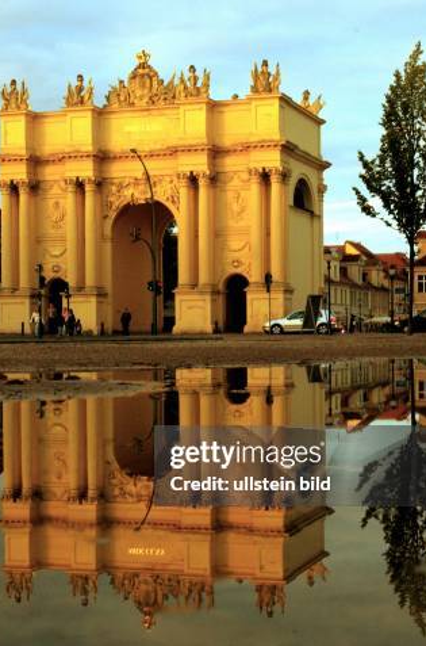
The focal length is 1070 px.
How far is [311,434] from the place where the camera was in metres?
9.79

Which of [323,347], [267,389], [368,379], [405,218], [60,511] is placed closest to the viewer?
[60,511]

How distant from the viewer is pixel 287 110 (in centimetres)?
6534

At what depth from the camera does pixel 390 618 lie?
379cm

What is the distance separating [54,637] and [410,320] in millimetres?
47431

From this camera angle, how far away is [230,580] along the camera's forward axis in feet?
14.0

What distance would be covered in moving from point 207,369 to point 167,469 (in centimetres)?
1423

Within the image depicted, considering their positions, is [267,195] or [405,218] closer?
[405,218]

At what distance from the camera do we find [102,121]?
225ft

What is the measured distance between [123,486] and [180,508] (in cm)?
108

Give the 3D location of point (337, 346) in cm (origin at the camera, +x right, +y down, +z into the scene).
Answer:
(433, 80, 3728)

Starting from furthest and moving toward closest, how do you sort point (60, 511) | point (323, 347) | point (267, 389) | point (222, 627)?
point (323, 347) → point (267, 389) → point (60, 511) → point (222, 627)

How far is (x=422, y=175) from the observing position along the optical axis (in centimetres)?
4960

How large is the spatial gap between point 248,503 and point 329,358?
73.1 feet

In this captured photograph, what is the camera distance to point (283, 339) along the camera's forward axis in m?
48.6

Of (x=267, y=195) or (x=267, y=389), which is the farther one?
(x=267, y=195)

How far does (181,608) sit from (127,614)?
0.20 meters

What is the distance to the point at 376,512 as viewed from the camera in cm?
582

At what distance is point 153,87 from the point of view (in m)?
68.2

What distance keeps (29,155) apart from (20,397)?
56505 millimetres

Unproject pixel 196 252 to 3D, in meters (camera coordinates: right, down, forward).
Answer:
(-1.00, -4.34, 66.21)

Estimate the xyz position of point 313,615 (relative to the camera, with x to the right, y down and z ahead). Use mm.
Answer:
(355, 1037, 3798)
